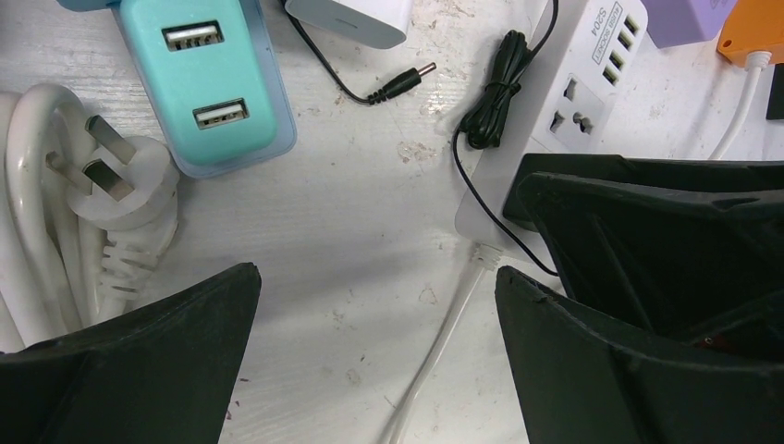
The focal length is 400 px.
Looking at the image, is the plug at x=121, y=194 situated on the gripper's left or right? The answer is left.
